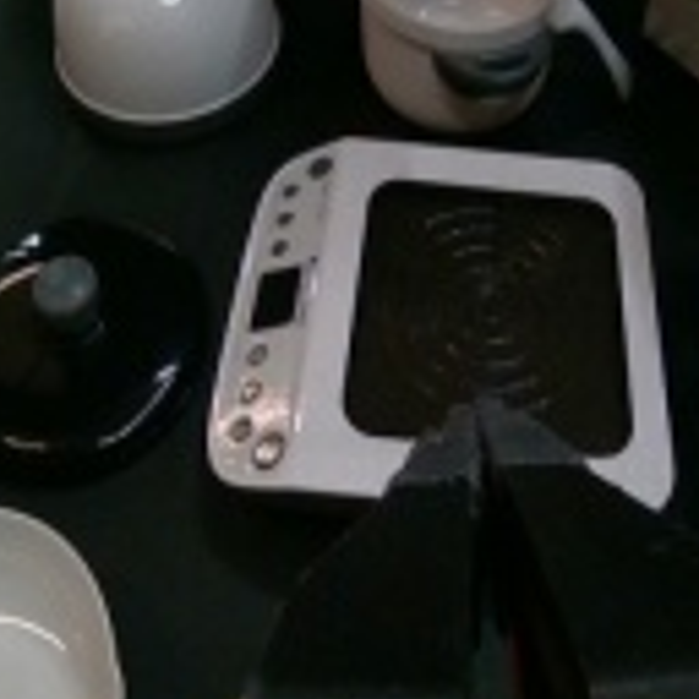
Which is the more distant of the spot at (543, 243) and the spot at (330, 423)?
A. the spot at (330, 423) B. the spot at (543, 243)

B

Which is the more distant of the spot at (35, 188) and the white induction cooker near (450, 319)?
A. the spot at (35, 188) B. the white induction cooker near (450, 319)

A

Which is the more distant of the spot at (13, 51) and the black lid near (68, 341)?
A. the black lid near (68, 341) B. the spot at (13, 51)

B

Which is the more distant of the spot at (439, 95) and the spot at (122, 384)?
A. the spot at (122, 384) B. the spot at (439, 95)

B

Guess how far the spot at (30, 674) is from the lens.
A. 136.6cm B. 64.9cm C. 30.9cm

C

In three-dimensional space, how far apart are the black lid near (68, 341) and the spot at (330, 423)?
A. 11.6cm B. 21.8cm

A

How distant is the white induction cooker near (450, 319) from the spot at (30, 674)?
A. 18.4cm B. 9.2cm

A

